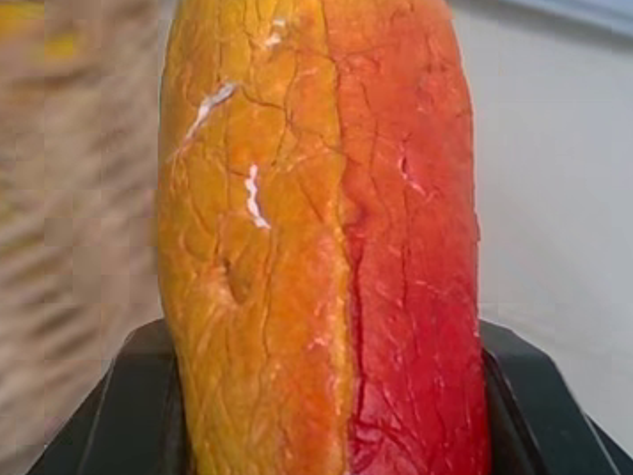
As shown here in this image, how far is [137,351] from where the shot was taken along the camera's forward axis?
7.2 cm

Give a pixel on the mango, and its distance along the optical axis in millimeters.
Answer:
(327, 275), 61 millimeters

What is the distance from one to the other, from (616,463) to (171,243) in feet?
0.155

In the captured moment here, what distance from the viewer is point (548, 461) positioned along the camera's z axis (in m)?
0.061

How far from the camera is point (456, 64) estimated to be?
0.084m

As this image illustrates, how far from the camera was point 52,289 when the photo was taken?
0.154 metres

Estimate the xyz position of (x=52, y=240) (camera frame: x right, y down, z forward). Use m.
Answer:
(-0.057, 0.001, 0.146)

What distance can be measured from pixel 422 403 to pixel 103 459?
2.8 cm

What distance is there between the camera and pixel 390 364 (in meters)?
0.060

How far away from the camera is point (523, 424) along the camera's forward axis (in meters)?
0.065

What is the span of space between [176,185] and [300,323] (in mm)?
23

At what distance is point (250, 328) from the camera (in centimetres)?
6.3

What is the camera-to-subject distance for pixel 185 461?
0.217 ft

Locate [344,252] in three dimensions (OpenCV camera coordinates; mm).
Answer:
(2, 1, 62)

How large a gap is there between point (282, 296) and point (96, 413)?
0.83 inches
